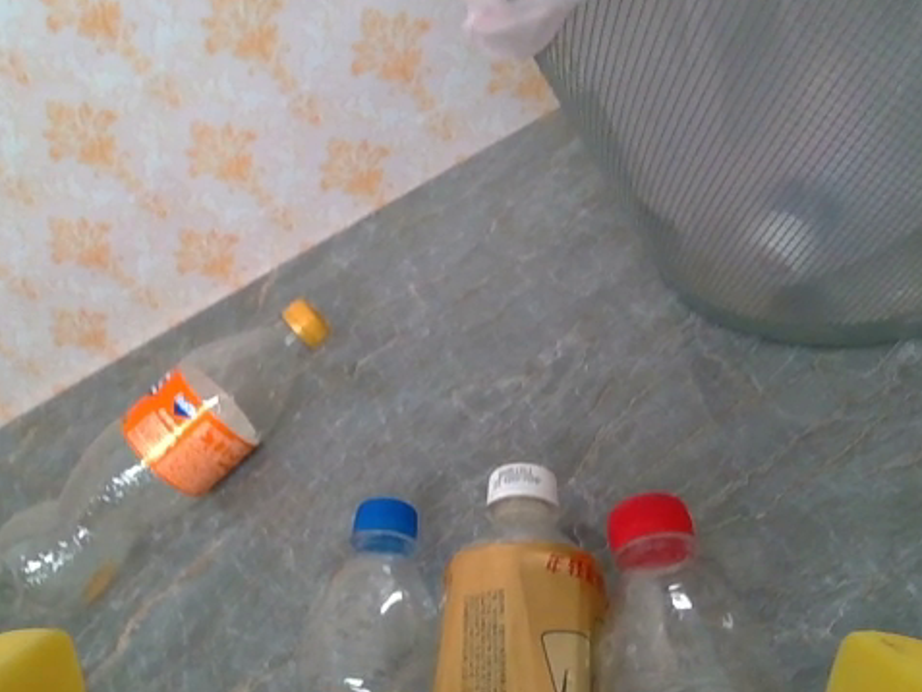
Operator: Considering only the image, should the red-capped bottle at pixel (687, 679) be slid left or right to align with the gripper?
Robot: Left.
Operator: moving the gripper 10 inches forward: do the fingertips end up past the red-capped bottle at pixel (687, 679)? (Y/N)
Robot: Y.
